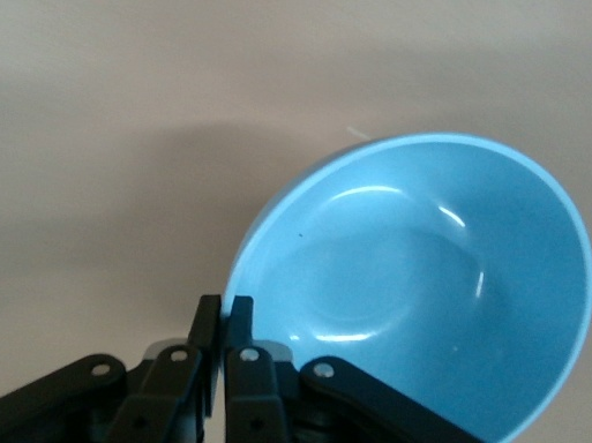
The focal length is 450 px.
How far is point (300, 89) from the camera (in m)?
0.261
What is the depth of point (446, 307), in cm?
19.1
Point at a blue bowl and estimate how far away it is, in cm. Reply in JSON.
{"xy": [425, 258], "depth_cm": 19.0}
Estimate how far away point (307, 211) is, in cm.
18.0
